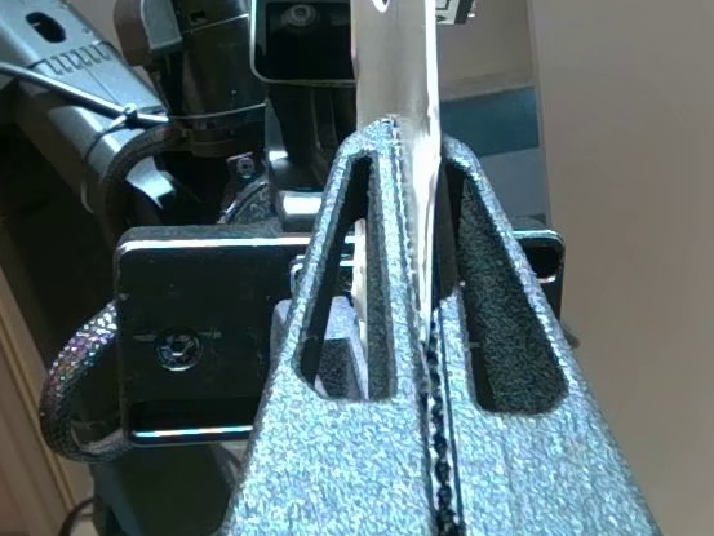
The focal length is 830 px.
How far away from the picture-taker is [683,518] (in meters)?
0.859

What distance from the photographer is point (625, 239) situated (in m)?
0.842

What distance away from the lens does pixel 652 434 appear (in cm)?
89.4

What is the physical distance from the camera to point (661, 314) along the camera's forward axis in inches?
31.08

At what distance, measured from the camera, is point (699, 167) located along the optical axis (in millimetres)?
640

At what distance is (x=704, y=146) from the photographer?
62.2 cm

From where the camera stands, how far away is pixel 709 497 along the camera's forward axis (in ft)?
2.531

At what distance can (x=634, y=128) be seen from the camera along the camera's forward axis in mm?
737
